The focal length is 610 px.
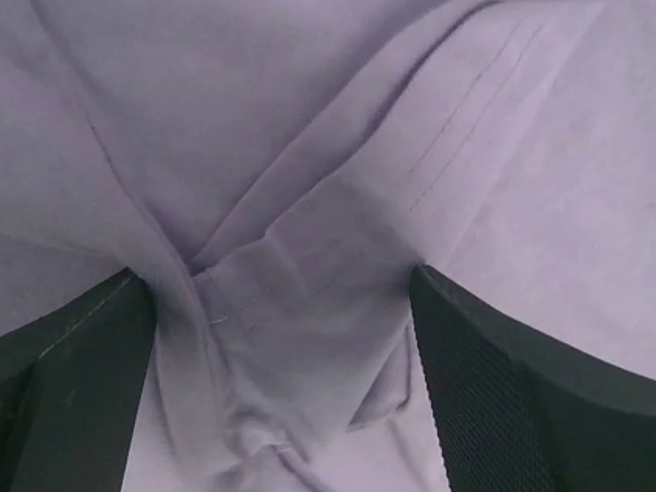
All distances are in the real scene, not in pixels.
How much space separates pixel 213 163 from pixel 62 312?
0.048 m

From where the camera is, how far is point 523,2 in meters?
0.132

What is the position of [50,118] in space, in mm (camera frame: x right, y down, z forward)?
(-58, -27, 122)

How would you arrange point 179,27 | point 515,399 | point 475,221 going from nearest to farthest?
1. point 515,399
2. point 179,27
3. point 475,221

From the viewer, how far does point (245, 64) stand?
128 mm

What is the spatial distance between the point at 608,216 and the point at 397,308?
0.061 meters

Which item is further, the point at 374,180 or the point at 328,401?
the point at 328,401

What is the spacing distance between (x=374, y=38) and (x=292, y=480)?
0.118m

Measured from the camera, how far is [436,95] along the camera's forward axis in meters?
0.133

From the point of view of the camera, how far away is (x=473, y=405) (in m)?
0.101

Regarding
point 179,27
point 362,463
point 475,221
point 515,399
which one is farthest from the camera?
point 362,463

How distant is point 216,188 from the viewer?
5.46 inches

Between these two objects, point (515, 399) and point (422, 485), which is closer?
point (515, 399)

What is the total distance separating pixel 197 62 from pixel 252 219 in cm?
3.7

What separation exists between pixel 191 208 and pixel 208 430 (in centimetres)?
5.8

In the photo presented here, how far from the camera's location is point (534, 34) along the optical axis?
135 mm

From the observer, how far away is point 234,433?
0.515ft

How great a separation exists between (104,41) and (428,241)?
0.085 metres

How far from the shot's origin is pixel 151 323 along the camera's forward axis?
144 millimetres

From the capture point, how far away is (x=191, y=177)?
13.6 cm

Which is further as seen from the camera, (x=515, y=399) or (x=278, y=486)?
(x=278, y=486)

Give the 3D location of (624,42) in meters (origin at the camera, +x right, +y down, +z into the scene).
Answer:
(0.069, -0.048, 0.144)

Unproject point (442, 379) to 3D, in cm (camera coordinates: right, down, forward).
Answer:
(2.2, 2.5, 12.0)
